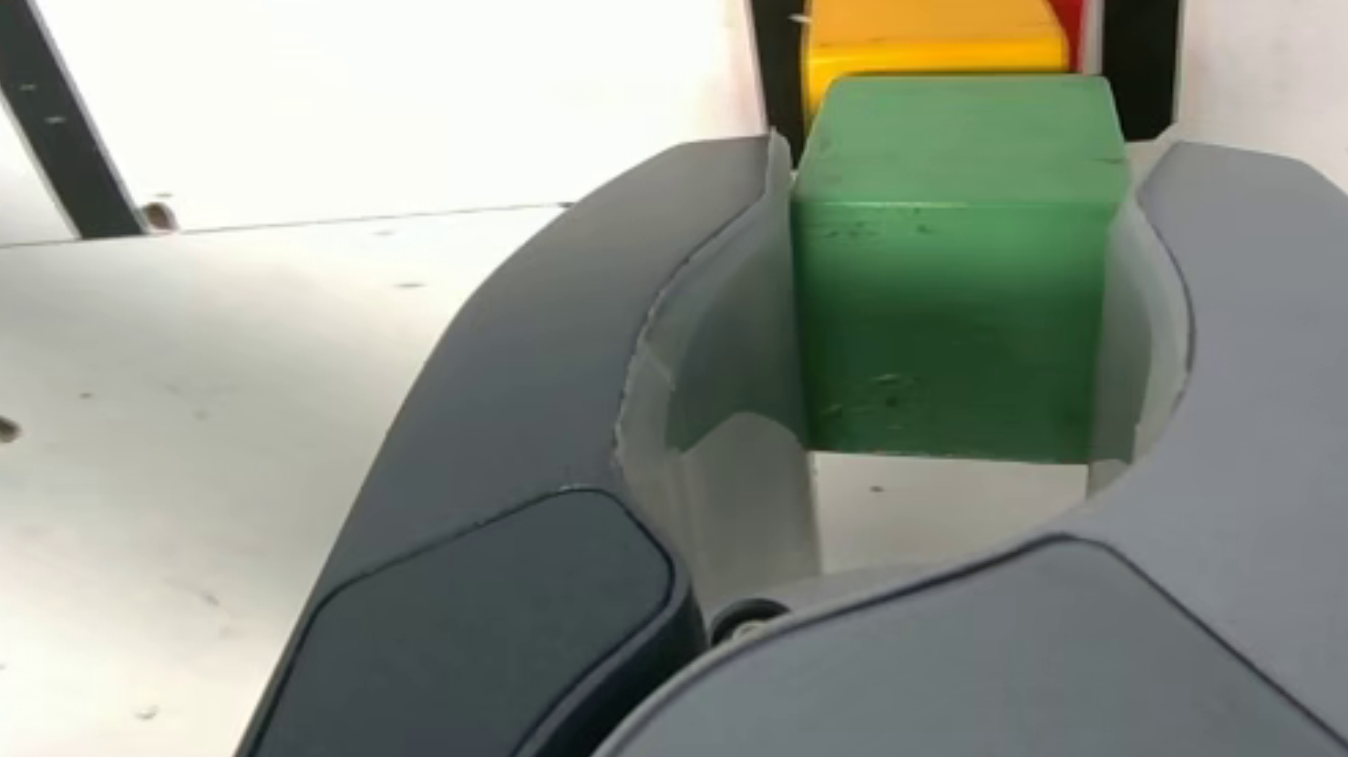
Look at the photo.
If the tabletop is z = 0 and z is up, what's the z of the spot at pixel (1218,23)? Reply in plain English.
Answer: It's 0.0cm up.
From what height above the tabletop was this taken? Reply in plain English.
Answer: It's 23.8cm up.
